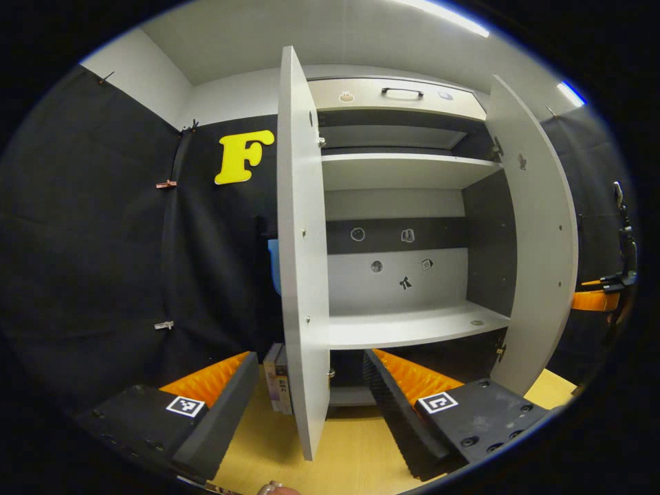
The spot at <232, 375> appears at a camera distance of 10.0 cm.
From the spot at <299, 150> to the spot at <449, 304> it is 71.5 cm.
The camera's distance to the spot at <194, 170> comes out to 85.4 cm.
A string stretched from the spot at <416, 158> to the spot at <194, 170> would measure 96.2 cm.
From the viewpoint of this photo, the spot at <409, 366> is 11.1 cm away.
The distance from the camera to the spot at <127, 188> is 54.2 cm.
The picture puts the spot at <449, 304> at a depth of 65.8 cm.
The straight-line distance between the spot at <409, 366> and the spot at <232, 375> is 10.7 cm.
